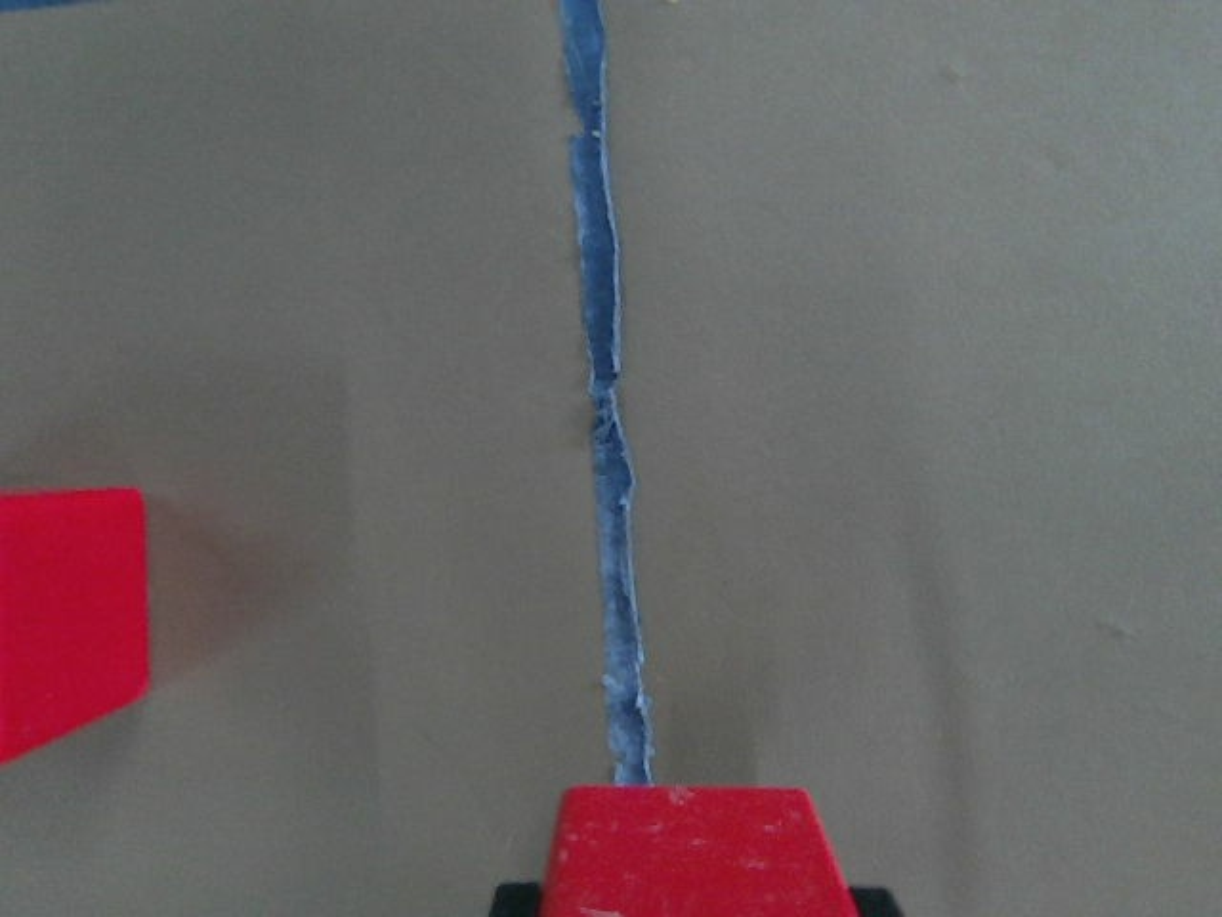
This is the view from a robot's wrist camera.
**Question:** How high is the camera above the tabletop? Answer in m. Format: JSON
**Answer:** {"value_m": 0.199}

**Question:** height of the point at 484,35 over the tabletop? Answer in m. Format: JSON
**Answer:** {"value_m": 0.000}

